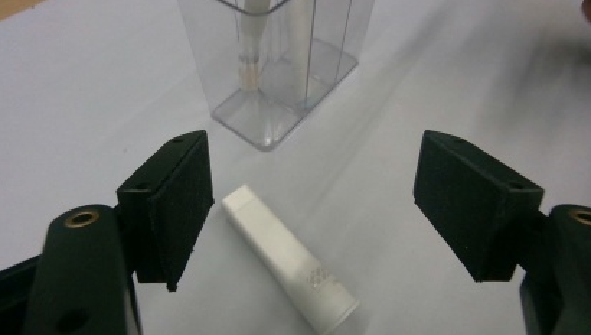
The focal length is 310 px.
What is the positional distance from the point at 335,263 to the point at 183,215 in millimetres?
118

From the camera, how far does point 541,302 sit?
0.07m

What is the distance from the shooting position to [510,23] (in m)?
0.31

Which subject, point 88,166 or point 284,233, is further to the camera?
point 88,166

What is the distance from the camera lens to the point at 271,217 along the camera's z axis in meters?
0.17

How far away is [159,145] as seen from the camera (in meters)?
0.22

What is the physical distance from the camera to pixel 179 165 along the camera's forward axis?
8.2 cm

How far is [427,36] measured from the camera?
0.970 feet

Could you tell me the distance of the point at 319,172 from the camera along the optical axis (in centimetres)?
21.3

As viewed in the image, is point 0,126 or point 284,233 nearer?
point 284,233

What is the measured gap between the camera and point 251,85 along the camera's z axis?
169 millimetres

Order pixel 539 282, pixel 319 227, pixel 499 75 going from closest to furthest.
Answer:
pixel 539 282
pixel 319 227
pixel 499 75

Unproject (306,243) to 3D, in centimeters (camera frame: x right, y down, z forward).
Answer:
(0.6, 4.5, 18.7)

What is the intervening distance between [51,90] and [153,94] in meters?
0.08

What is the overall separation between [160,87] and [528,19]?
0.36m

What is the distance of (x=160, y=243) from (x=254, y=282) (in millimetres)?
111

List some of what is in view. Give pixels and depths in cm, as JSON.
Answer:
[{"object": "short white plastic tube", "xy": [289, 270], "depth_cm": 15.7}]

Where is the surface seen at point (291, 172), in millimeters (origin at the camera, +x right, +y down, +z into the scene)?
(-3, 3, 212)
